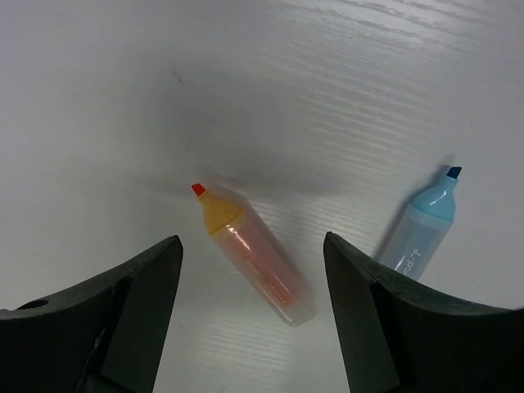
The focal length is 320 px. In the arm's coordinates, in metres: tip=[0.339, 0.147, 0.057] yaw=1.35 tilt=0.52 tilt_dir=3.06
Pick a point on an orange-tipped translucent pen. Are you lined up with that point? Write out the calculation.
Orange-tipped translucent pen: pixel (241, 233)
Spot straight below the gripper: (258, 215)
Error right in the picture ≈ -0.009 m
Error up in the picture ≈ -0.007 m
Picture right, in the arm's axes = (cos(yaw), sin(yaw)) = (cos(1.35), sin(1.35)) = (0.219, 0.976)
Picture up, in the arm's axes = (-sin(yaw), cos(yaw)) = (-0.976, 0.219)
Move = error right × picture right + error up × picture up = -0.009 × (0.219, 0.976) + (-0.007) × (-0.976, 0.219) = (0.005, -0.010) m
New position = tip + move = (0.339, 0.147) + (0.005, -0.010) = (0.344, 0.137) m
Length of the move = √(0.005² + (-0.010)²) = 0.011 m
Lined up (within 0.02 m)? 0.011 < 0.02, so yes
